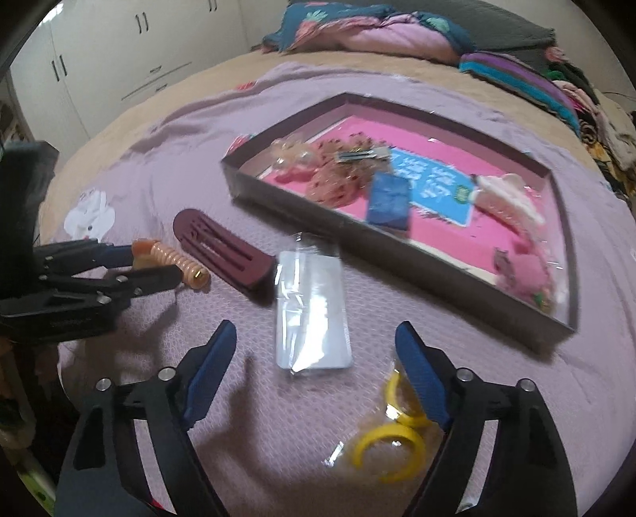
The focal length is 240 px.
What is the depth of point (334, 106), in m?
0.282
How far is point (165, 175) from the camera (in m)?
0.258
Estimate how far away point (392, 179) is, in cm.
16.8
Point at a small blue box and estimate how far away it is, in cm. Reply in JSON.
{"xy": [389, 198], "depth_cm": 16.0}
